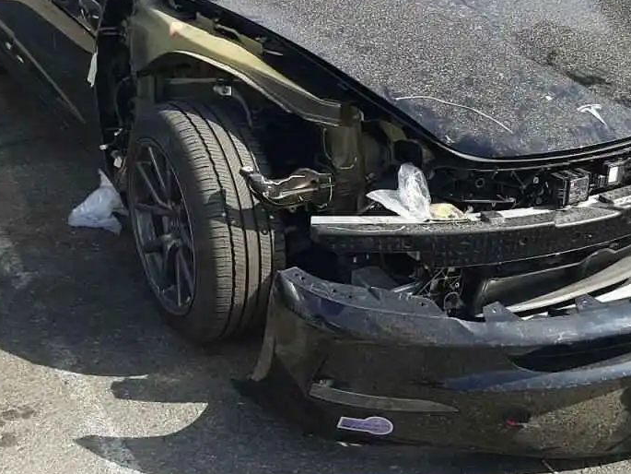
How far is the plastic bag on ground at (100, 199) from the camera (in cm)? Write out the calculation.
Edge pixels: (98, 171), (98, 229)
Physical span ≈ 23.4 cm
Span in the image = 229 − 171 = 58 px
Focal length ≈ 940 px
Distance from the camera = focal length × physical span / span in the image = 940 × 23.4 / 58 = 379.2 cm
